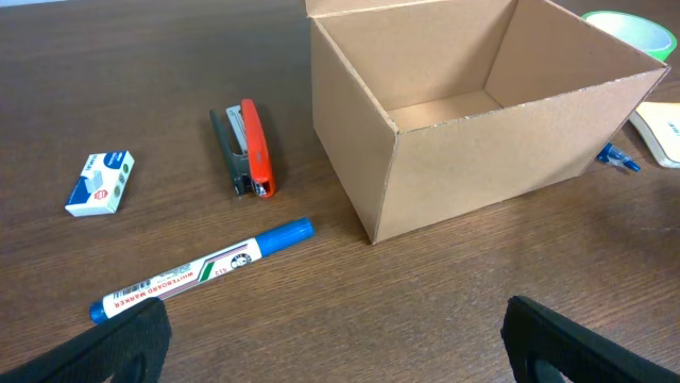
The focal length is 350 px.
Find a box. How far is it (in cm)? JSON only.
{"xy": [478, 92], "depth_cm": 35.8}
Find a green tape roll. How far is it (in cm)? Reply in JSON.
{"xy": [639, 31], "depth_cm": 37.3}
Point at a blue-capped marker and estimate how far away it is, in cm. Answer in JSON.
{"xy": [210, 266], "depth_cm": 21.4}
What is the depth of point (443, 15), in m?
0.277
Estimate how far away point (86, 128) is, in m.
0.309
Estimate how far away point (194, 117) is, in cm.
32.2
